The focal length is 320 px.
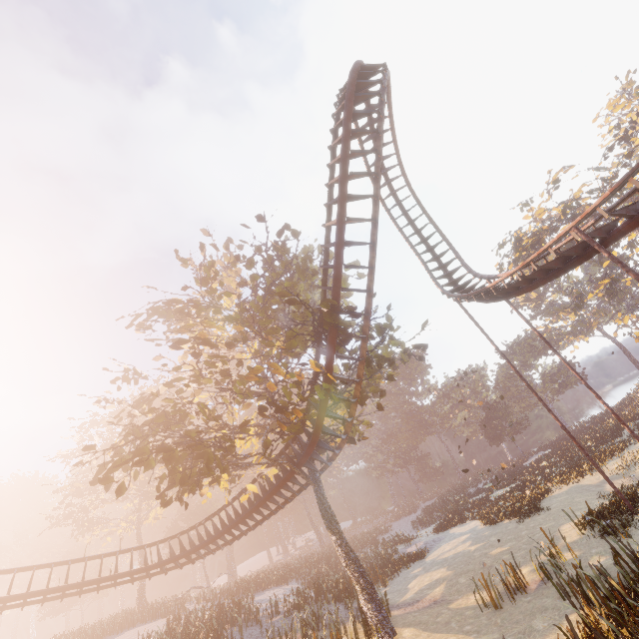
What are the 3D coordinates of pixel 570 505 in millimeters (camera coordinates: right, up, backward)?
(14515, -10764, -18469)

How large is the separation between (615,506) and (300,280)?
18.8 m

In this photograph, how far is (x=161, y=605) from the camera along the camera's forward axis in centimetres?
3097

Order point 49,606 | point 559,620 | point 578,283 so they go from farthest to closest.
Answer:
point 49,606 → point 578,283 → point 559,620

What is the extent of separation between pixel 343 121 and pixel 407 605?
21.8 meters

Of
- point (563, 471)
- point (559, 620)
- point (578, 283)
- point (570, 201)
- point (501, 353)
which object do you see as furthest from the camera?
point (578, 283)

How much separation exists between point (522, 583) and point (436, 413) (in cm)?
4855

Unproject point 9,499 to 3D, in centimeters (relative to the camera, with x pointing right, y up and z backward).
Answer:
(-6210, -3610, -6400)

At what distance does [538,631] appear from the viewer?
29.8 ft

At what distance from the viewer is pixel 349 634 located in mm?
13484

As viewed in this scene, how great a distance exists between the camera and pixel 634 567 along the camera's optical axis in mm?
9742

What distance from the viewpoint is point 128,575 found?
21.4 metres

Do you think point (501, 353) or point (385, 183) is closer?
point (501, 353)

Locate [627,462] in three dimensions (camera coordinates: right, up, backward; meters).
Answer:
(19.81, -9.21, -20.55)

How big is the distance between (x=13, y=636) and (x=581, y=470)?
92.3 m

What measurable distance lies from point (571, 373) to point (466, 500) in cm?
4131

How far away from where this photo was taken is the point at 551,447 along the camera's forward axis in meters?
42.9

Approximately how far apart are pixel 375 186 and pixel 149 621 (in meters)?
42.4

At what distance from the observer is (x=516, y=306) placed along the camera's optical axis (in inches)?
2741

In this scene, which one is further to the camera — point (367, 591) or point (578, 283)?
point (578, 283)

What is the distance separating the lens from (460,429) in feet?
235

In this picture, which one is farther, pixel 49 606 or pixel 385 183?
pixel 49 606

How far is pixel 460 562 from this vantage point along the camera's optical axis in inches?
705
